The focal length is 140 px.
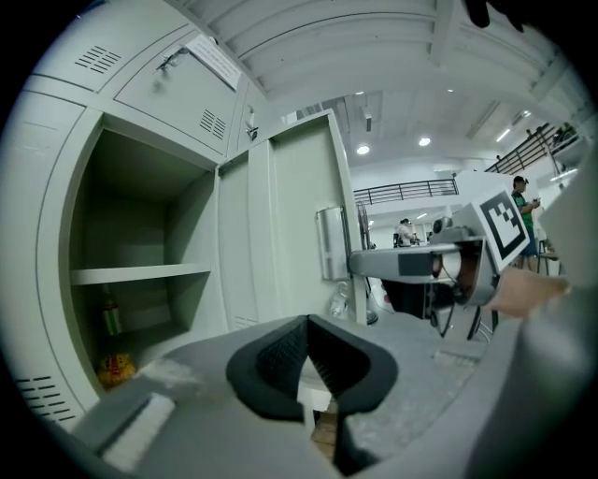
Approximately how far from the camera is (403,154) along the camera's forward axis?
4525mm

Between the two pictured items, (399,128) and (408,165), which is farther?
(408,165)

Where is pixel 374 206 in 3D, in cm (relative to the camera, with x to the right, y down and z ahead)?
(310.3, -164.8, 568.1)

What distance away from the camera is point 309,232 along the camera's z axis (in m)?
0.177

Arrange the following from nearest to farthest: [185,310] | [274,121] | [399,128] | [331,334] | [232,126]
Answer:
[331,334]
[232,126]
[185,310]
[274,121]
[399,128]

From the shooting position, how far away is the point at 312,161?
6.89 inches

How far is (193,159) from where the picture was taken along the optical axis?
0.694 feet

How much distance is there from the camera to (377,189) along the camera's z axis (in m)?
5.523

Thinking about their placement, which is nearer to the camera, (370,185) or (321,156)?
(321,156)

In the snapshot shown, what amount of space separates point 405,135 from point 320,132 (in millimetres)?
6697

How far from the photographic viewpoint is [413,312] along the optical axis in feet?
0.489

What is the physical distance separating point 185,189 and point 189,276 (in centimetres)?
26.2

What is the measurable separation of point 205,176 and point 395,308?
488 mm

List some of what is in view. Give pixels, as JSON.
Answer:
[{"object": "yellow packet", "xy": [117, 368]}, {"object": "green bottle", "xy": [110, 313]}]

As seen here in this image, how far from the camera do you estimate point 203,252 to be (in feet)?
0.963

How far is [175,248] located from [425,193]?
7.584 m

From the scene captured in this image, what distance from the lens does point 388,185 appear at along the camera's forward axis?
17.035ft

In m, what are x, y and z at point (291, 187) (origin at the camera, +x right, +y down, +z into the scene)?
(-0.015, -0.079, 0.188)
